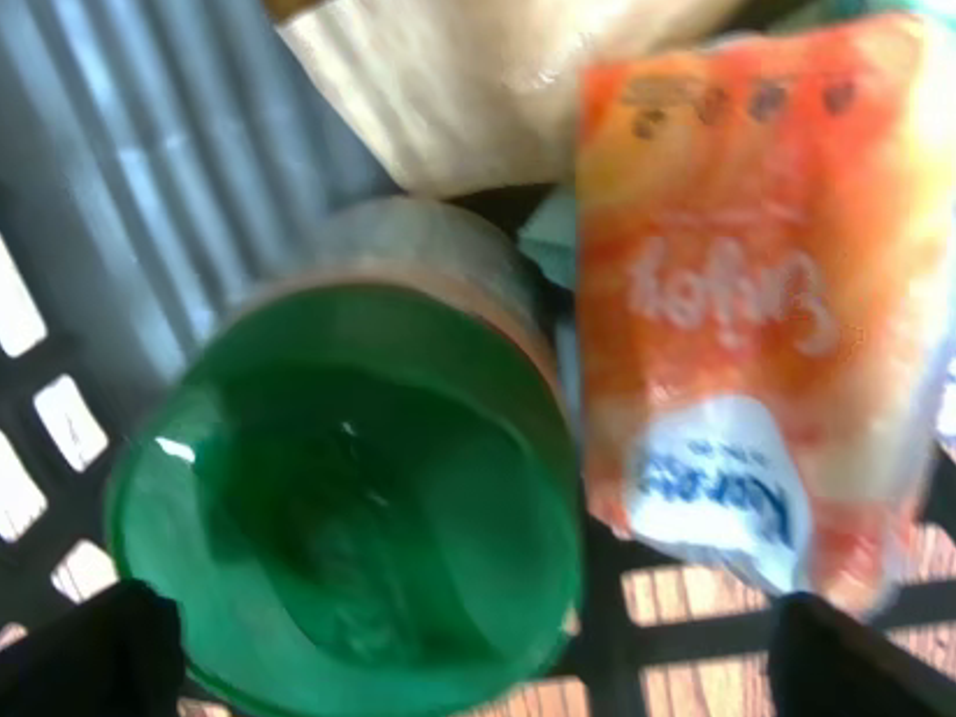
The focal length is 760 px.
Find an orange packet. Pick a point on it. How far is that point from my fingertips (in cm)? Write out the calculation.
Where the fingertips would meet: at (459, 626), depth: about 9.5 cm
Orange packet: at (780, 149), depth: about 9.2 cm
Ahead = object depth - fingertip depth = 9.2 - 9.5 = -0.3 cm
Right of the fingertips: about 3.9 cm
Down from the fingertips: about -5.9 cm
Distance = sqrt(ahead^2 + right^2 + down^2) = sqrt((-0.3)^2 + 3.9^2 + (-5.9)^2) = 7.1 cm
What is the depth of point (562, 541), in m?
0.10
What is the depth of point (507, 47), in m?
0.12
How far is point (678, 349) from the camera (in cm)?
10.5
